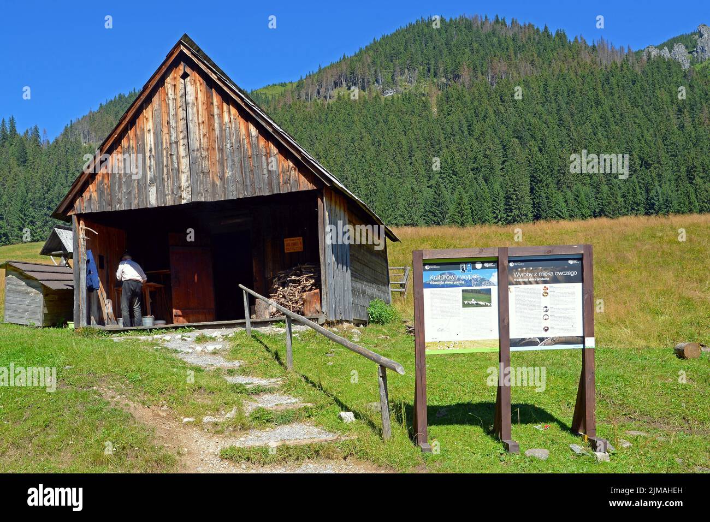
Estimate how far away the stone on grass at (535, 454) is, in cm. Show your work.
Opposite edges: (524, 452), (549, 455)
Physical span: about 27.0 cm
Apparent span = sqrt((549 - 524)^2 + (455 - 452)^2) = 25 px
Focal length: about 590 px
Distance from the camera = focal length * physical span / apparent span = 590 * 27.0 / 25 = 637.2 cm
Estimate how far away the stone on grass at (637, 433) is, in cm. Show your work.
Opposite edges: (625, 433), (646, 433)
Physical span: about 26.5 cm
Apparent span = 646 - 625 = 21 px
Distance from the camera = focal length * physical span / apparent span = 590 * 26.5 / 21 = 744.5 cm
